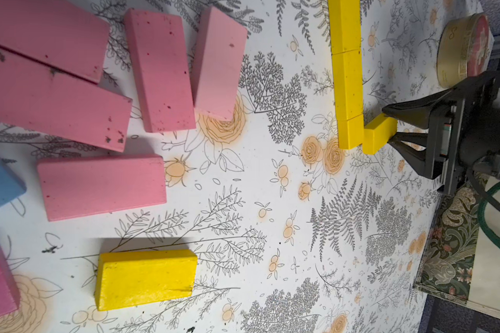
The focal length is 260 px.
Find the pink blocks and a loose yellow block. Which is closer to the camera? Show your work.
Pink blocks: at (157, 71), depth ≈ 14.9 cm
Loose yellow block: at (145, 279), depth ≈ 17.0 cm
Comparison: 14.9 < 17.0
Answer: pink blocks
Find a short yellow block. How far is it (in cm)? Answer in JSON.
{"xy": [379, 134], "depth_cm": 31.3}
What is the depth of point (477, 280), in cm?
49.3
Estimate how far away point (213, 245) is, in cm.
21.5
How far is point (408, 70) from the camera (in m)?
0.361
